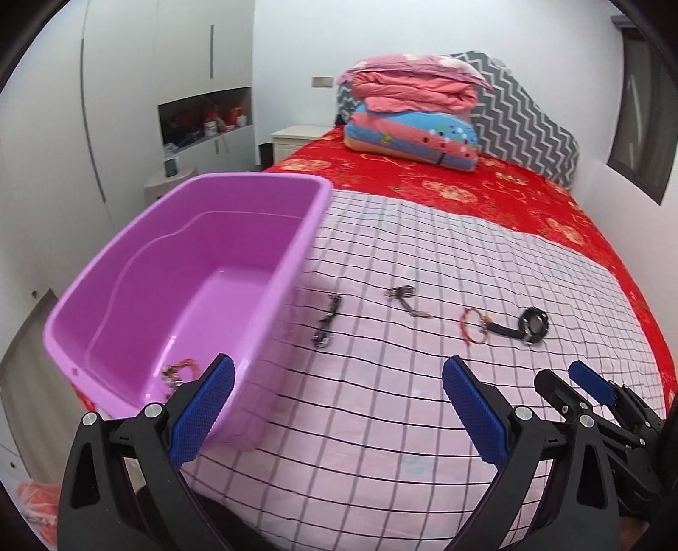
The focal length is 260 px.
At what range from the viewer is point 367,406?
29.8 cm

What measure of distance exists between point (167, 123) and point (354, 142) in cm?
147.1

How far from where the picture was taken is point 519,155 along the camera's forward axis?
1.355 metres

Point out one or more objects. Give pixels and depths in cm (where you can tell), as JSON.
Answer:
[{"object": "checked sheet", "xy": [424, 255], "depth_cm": 54.6}, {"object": "purple plastic tub", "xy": [178, 272], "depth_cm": 36.4}, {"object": "dark chain", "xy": [326, 320]}, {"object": "brown tangled necklace", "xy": [405, 299]}, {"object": "small orange trinket", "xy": [182, 369], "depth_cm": 31.0}, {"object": "red bracelet", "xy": [475, 327]}]

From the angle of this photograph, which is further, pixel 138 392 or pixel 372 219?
pixel 372 219

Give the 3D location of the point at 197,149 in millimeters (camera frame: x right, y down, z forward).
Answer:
(-1021, -921, 1526)

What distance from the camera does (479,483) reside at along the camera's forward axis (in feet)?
0.693

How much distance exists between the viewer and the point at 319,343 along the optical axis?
363mm

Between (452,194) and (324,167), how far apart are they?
49.9 cm

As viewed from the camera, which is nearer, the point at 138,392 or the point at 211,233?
the point at 138,392

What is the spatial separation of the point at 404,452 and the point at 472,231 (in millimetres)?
599

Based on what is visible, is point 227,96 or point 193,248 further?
point 227,96

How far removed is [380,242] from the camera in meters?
0.565

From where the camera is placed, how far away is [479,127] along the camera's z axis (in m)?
1.356

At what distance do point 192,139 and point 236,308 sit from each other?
187.4 centimetres

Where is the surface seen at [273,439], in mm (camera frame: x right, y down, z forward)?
(-78, 195, 259)

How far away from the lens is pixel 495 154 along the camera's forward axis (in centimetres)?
142.9

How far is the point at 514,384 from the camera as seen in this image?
317mm
